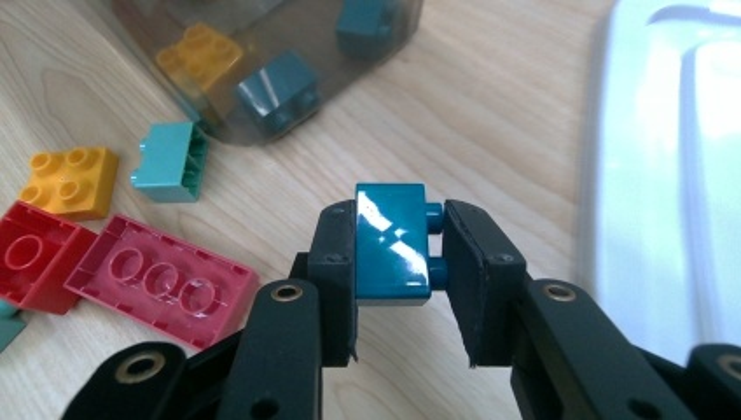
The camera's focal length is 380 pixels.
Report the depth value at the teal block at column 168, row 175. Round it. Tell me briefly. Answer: I'd say 15 cm.
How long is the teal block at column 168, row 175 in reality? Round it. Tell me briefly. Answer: 3 cm or so.
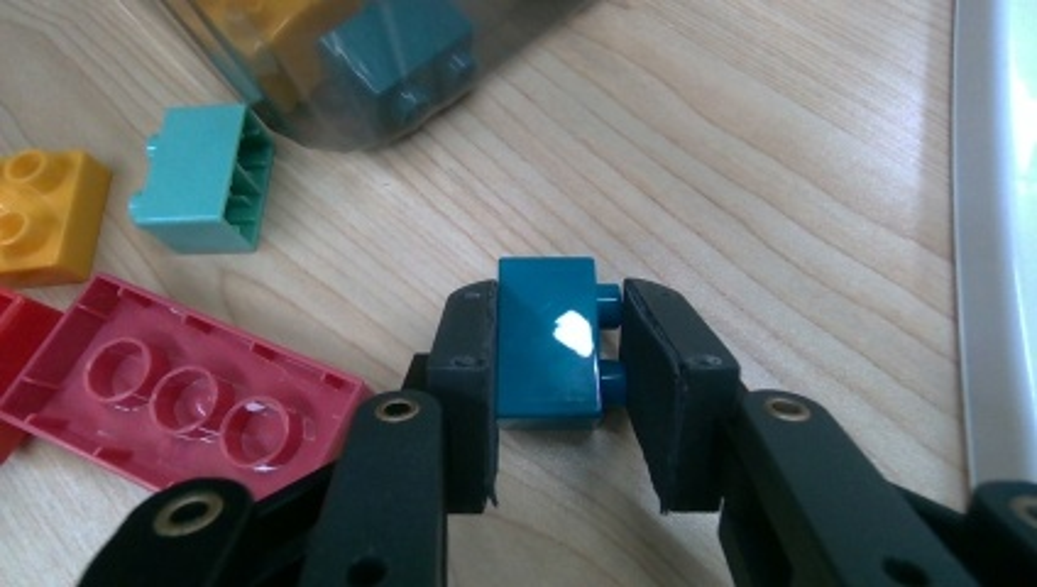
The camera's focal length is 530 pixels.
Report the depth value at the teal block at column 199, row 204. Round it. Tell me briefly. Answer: I'd say 11 cm.
